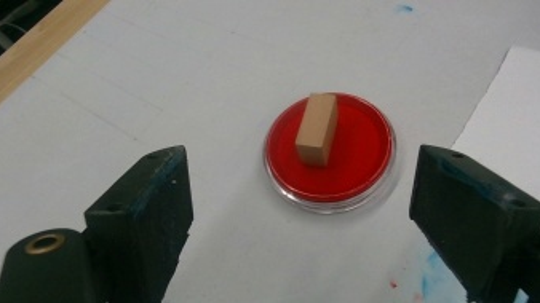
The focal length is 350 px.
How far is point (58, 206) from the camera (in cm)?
24.5
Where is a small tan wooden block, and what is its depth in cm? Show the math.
Location: (315, 129)
Endpoints: (309, 163), (324, 94)
Size in pixels = √((324 − 309)² + (163 − 94)²) = 71 px
Actual size ≈ 3.9 cm
Distance = focal length × actual size / size in pixels = 350 × 3.9 / 71 = 19.2 cm
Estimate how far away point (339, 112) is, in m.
0.22
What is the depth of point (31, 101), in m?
0.30
